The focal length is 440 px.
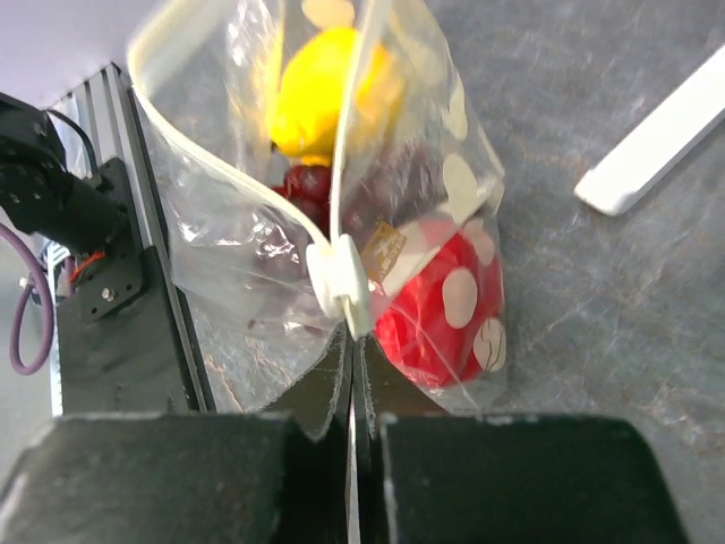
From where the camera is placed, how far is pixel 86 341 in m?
0.396

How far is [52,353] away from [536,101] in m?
0.475

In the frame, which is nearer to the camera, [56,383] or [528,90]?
[528,90]

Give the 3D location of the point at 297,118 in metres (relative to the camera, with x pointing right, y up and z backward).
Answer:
(-0.032, 0.078, -0.223)

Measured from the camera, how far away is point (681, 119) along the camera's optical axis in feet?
0.884

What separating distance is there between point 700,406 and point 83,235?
1.561ft

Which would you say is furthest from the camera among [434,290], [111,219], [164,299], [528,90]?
[111,219]

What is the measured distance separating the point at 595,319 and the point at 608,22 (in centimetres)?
24.7

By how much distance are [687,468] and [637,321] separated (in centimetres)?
7.7

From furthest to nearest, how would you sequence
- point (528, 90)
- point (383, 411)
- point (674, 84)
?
1. point (528, 90)
2. point (674, 84)
3. point (383, 411)

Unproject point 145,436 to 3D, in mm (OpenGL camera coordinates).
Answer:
(-16, -12, -33)

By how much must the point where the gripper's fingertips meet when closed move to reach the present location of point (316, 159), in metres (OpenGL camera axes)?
(-0.021, 0.081, -0.085)

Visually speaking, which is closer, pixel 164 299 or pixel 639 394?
pixel 639 394

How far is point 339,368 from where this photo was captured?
0.338 feet

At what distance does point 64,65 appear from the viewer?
600 mm

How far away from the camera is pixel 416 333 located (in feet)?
0.728

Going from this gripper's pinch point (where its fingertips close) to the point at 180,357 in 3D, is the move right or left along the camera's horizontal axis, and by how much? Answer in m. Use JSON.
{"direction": "left", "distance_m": 0.143}

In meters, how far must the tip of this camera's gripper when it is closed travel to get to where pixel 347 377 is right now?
0.050

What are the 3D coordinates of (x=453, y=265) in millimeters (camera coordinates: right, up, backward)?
(46, 4, -221)

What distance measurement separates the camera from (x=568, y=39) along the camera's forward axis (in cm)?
35.2

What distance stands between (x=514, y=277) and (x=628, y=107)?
0.150 m

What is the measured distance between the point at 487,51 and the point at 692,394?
11.84 inches

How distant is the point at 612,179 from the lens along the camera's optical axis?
10.48 inches

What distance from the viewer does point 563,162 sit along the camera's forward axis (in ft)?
1.010

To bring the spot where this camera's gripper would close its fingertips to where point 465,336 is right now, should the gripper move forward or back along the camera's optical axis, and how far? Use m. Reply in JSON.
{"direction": "forward", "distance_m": 0.080}

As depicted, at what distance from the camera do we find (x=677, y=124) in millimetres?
269

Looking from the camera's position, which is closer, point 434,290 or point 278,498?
point 278,498
